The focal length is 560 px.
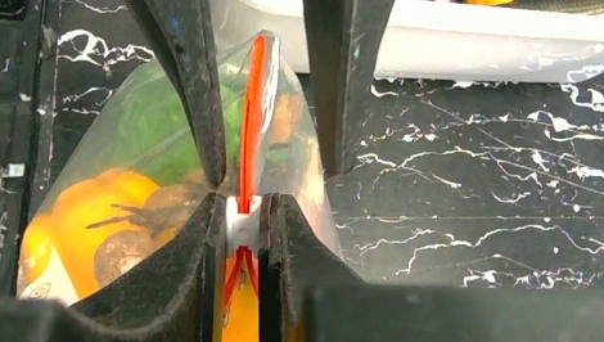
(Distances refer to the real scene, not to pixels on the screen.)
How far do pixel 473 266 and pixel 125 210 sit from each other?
34.6cm

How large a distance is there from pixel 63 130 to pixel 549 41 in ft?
1.147

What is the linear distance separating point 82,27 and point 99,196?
267 mm

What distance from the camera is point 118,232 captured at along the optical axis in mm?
183

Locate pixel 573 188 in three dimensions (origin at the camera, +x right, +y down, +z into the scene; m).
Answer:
(0.247, 0.015, 0.517)

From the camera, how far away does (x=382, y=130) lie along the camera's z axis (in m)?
0.469

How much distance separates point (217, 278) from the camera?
10.3cm

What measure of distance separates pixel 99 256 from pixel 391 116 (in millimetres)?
334

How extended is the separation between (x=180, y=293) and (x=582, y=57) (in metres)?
0.445

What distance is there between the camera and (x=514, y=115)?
20.40 inches

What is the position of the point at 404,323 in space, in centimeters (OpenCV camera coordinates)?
(0.6, 0.9, 3.3)

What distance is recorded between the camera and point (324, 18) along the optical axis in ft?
0.465

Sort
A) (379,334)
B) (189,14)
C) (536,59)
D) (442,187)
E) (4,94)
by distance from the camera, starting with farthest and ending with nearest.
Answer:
1. (442,187)
2. (536,59)
3. (4,94)
4. (189,14)
5. (379,334)

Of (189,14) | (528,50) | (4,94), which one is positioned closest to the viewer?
(189,14)

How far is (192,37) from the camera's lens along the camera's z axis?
122mm

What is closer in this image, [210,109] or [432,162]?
[210,109]

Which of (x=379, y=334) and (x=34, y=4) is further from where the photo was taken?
(x=34, y=4)

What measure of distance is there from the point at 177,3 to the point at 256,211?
0.173 ft

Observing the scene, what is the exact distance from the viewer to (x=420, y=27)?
338 mm

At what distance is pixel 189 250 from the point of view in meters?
0.103

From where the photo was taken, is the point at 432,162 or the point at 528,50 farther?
the point at 432,162

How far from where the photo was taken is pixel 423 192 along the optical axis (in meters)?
0.466

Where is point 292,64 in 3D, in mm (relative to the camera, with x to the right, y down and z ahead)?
(-8, -81, 422)
